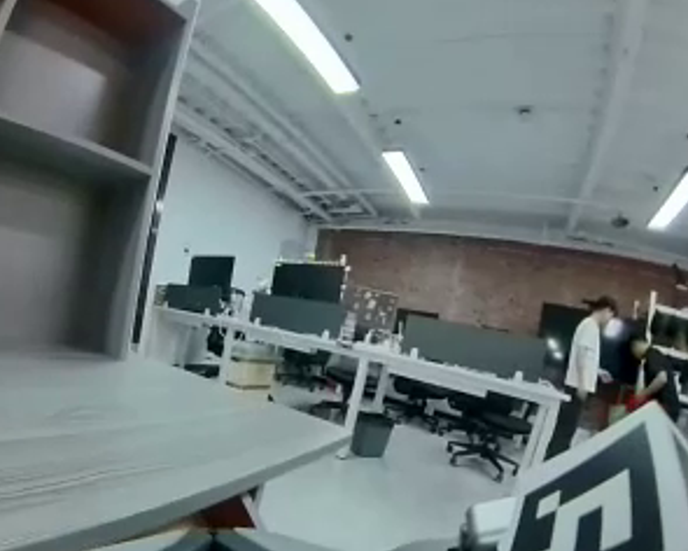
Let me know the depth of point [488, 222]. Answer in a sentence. The depth of point [488, 222] is 5.08 m.
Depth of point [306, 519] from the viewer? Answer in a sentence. Judging by eye, point [306, 519] is 1.37 m from the camera.
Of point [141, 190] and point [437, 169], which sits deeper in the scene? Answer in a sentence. When point [141, 190] and point [437, 169] are compared by camera distance, the farther is point [437, 169].
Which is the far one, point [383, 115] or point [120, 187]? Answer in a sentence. Measured from the camera, the farther of point [383, 115] and point [120, 187] is point [383, 115].
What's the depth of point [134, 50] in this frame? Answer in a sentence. The range from the camera to point [134, 50] is 0.52 m.
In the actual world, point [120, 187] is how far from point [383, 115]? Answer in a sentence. A straight line from point [120, 187] to point [383, 115] would be 3.40 m long.
